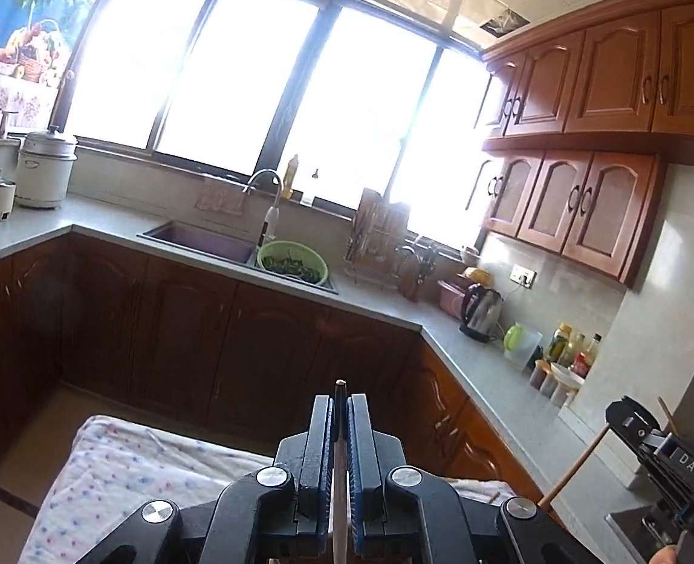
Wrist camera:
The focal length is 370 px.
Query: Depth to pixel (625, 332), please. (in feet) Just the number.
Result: 2.8
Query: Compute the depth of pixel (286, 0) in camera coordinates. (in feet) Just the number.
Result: 5.4
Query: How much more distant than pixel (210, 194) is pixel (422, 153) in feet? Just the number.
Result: 1.0
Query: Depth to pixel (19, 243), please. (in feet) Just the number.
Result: 2.6
